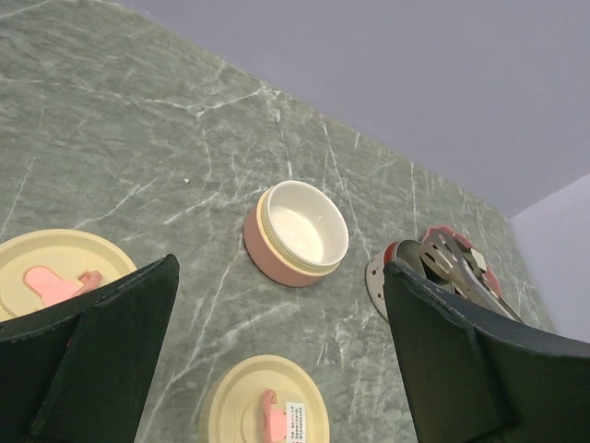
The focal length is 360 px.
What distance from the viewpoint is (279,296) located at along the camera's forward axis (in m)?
0.40

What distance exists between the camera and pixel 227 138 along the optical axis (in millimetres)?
482

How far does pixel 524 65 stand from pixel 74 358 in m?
0.76

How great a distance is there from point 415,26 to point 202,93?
1.131 feet

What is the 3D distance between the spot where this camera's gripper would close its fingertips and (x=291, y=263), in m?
0.22

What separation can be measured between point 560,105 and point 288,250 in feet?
2.13

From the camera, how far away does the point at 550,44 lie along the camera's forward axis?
58.4cm

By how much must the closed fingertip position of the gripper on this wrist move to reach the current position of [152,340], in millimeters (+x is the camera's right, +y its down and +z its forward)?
(-43, 23, -24)

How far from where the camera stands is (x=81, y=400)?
0.09 metres

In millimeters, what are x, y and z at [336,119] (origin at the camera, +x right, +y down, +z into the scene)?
(80, -197, 679)

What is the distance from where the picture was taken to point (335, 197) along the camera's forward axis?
1.800 feet

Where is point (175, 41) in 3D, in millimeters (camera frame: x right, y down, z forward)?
(-175, -270, 531)

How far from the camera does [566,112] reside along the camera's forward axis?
0.69m

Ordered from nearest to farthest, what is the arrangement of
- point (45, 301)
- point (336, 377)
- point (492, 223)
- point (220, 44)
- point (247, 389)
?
point (45, 301) < point (247, 389) < point (336, 377) < point (220, 44) < point (492, 223)

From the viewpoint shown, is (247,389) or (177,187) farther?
(177,187)

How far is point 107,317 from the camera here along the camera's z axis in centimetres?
9.6

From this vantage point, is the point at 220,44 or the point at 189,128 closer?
the point at 189,128

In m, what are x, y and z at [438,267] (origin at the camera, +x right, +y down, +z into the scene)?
(0.193, 0.058, 0.479)

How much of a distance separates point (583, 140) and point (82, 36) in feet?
3.02

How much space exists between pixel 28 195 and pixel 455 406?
1.156 ft

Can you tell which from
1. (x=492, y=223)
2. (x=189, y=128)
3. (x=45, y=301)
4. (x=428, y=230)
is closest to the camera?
(x=45, y=301)

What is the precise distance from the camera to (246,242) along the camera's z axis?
0.40 metres

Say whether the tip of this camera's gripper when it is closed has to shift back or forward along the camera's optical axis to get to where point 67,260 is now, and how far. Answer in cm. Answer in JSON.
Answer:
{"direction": "forward", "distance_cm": 13.3}

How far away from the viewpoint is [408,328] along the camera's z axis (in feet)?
0.38

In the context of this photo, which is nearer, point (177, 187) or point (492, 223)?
point (177, 187)

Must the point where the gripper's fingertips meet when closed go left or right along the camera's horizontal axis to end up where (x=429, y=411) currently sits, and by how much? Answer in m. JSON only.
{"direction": "right", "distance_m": 0.044}

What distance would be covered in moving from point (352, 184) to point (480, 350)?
53.5 cm
